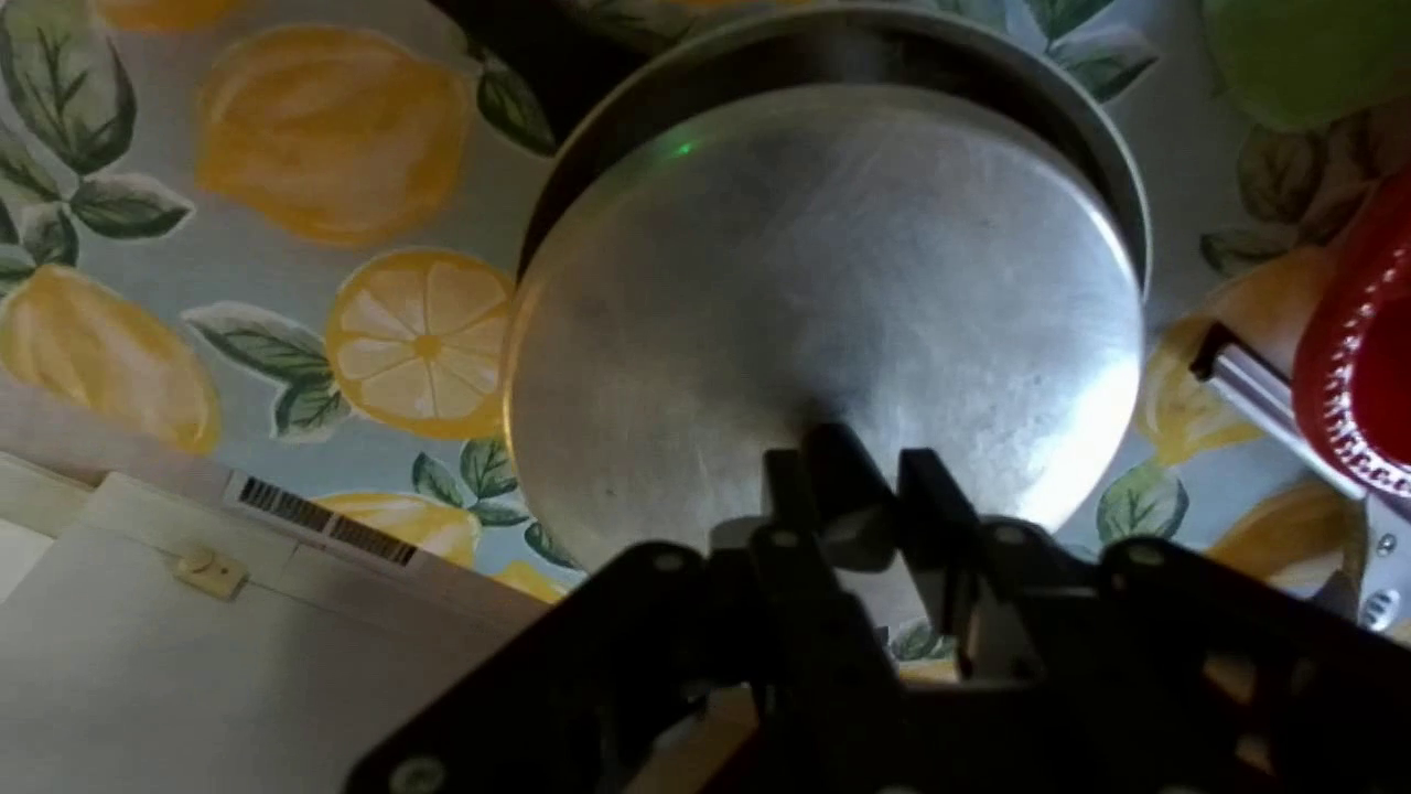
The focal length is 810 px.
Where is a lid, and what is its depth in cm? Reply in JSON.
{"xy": [840, 260], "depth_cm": 16.3}
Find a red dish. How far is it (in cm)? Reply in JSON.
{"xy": [1354, 345], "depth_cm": 22.9}
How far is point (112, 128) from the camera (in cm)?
23.3
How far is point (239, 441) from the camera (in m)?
0.307
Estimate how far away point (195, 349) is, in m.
0.281
